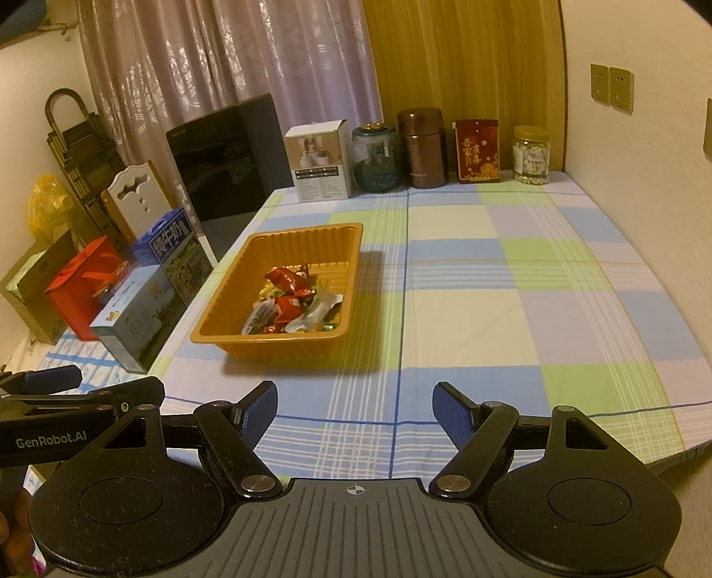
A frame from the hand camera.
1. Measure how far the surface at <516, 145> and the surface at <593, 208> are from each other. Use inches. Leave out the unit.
9.7
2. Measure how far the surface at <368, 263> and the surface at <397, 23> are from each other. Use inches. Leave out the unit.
24.3
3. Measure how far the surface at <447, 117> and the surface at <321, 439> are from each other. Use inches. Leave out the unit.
31.4
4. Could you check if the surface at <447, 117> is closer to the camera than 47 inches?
yep
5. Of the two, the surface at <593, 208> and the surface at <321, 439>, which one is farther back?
surface at <593, 208>
